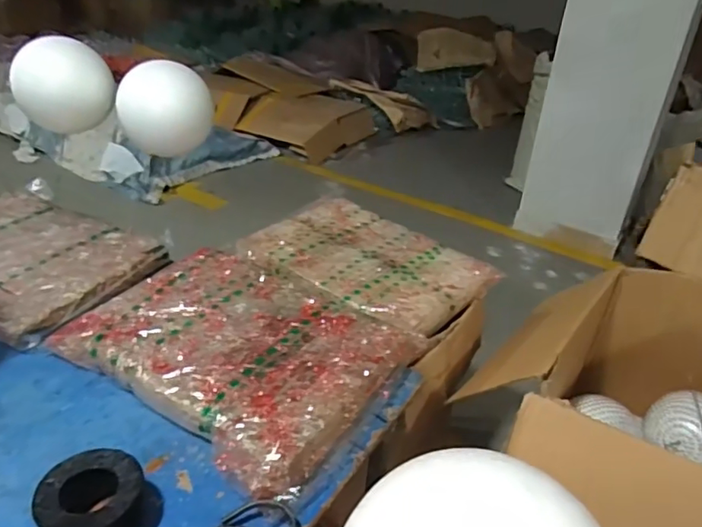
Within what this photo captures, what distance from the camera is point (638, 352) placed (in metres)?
1.501

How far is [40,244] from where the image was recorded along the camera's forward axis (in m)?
1.229

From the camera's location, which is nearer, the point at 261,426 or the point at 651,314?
the point at 261,426

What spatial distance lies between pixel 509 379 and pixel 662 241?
0.661 metres

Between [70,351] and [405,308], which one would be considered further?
[405,308]

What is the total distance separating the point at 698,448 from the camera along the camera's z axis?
1.162 metres

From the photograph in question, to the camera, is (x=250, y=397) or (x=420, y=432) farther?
(x=420, y=432)

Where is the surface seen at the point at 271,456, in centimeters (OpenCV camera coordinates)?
(-10.6, 25.9, 74.0)

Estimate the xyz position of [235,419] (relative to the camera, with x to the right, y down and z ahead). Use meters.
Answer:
(-0.167, 0.226, 0.802)

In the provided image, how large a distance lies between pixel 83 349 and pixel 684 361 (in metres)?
1.440

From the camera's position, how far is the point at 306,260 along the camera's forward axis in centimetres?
126.5

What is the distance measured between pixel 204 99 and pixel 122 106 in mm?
176

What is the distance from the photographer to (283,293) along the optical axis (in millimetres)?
1074

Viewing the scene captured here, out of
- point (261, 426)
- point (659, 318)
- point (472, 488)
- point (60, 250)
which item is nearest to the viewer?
point (472, 488)

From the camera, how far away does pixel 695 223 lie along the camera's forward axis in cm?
131.5

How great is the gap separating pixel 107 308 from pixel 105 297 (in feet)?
0.314

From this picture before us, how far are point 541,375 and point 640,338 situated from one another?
69.2cm

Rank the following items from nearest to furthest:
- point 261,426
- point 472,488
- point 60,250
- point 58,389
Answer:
1. point 472,488
2. point 261,426
3. point 58,389
4. point 60,250

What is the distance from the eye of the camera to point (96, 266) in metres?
1.166

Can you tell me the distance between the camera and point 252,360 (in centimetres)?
89.6

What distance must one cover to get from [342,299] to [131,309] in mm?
404

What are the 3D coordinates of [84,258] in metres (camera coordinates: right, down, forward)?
(-0.566, -0.011, 1.186)

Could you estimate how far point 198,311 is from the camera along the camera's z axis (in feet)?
3.314
